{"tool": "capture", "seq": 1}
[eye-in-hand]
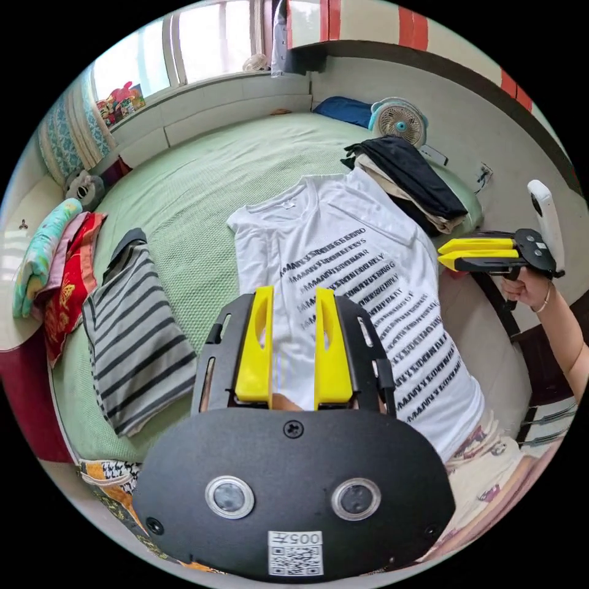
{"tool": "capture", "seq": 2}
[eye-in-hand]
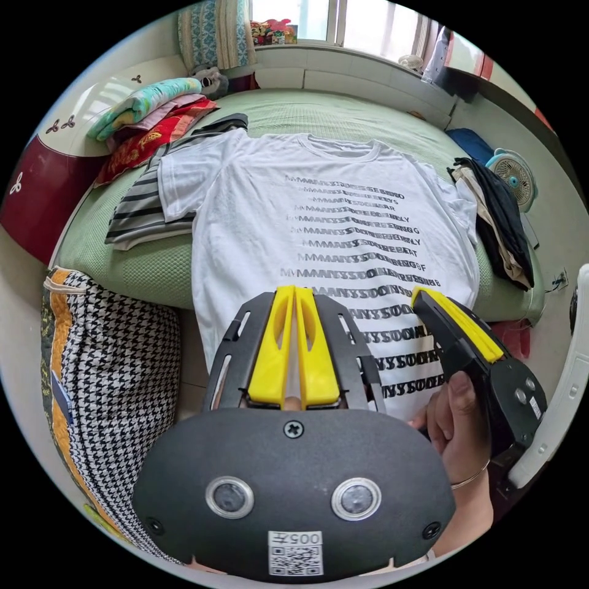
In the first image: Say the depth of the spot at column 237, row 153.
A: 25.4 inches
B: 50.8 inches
A

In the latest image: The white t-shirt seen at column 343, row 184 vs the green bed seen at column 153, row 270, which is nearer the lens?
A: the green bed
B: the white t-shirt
A

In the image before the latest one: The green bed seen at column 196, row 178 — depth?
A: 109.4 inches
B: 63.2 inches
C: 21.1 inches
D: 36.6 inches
C

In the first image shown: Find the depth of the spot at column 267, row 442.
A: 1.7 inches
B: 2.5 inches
A

